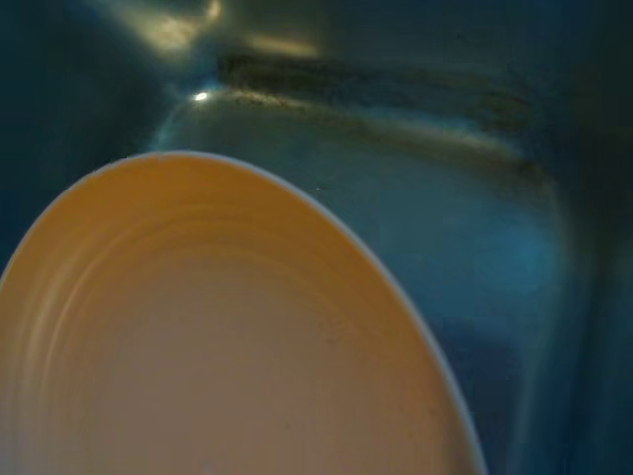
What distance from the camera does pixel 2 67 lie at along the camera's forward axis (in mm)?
348

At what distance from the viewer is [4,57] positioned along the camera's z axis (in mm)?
347
